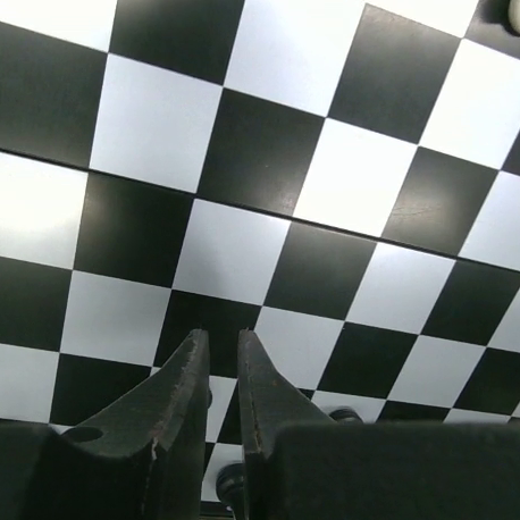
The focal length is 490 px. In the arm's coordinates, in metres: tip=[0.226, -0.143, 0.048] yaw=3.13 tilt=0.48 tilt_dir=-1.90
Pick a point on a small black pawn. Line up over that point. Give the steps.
Small black pawn: pixel (231, 479)
Going straight down, the gripper lands at: (216, 310)
Error right in the image ≈ 0.004 m
Error up in the image ≈ -0.077 m
Image right, in the arm's axes = (cos(yaw), sin(yaw)) = (cos(3.13), sin(3.13)) = (-1.000, 0.012)
Image up, in the arm's axes = (-sin(yaw), cos(yaw)) = (-0.012, -1.000)
Move = error right × image right + error up × image up = 0.004 × (-1.000, 0.012) + (-0.077) × (-0.012, -1.000) = (-0.003, 0.077) m
Target = tip + move = (0.226, -0.143) + (-0.003, 0.077) = (0.223, -0.066) m
Length of the move = √((-0.003)² + 0.077²) = 0.077 m
Lined up already (within 0.02 m)? 0.077 ≥ 0.02, so no
